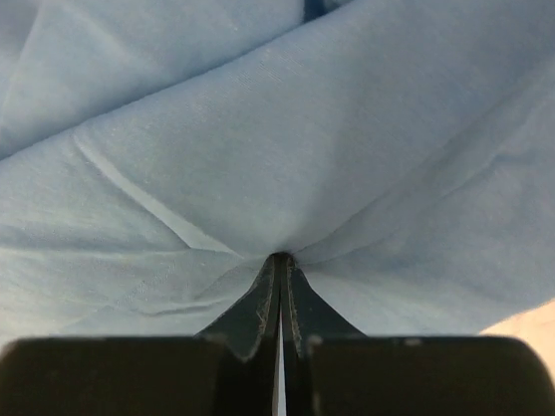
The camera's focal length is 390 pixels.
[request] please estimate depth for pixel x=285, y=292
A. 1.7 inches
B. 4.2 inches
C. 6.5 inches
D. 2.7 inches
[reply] B
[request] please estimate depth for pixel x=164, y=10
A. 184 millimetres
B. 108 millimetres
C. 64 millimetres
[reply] B
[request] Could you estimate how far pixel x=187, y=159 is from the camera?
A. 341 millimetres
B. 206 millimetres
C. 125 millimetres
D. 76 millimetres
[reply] C
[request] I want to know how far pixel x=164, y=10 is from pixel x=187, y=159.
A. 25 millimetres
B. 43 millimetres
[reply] B
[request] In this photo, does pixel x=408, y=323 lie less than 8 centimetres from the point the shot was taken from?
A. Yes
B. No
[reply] B
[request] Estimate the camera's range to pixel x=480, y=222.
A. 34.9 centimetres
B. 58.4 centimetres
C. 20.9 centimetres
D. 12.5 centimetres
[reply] D
